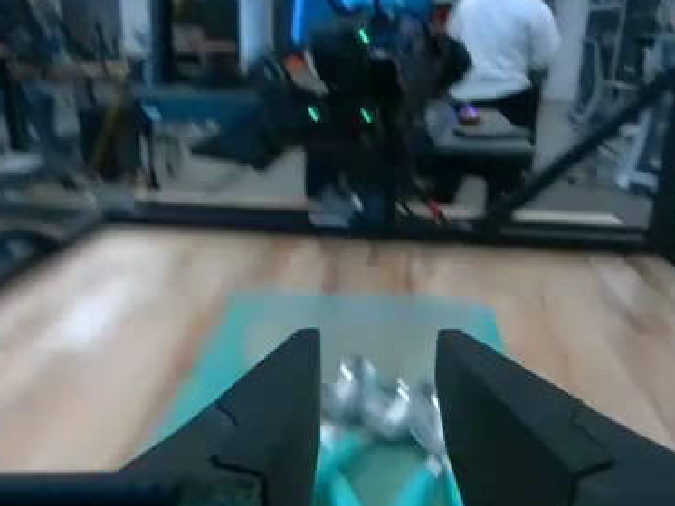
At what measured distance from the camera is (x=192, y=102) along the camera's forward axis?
112.9cm

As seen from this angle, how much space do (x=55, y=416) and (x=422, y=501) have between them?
252 mm

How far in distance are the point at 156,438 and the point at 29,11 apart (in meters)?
4.733

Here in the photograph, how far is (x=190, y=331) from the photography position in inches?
20.21

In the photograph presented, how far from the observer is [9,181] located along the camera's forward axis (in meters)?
4.103

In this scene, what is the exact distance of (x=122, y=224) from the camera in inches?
31.33

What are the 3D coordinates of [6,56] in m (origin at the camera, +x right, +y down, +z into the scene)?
(-2.377, -1.409, 4.125)

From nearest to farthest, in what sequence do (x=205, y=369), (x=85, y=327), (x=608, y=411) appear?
(x=608, y=411) < (x=205, y=369) < (x=85, y=327)

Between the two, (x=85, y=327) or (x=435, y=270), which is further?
(x=435, y=270)

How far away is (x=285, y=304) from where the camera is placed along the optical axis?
56.9cm

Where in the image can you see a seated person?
(503,31)

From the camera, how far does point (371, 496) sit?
0.329 m

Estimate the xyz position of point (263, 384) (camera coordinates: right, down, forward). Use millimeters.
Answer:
(-10, 18, 80)

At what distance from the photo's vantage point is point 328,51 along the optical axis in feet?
2.047

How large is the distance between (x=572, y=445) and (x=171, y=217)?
772 mm

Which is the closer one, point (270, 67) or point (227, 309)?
point (227, 309)

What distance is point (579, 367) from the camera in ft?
1.531

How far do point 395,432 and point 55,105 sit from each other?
4.836m
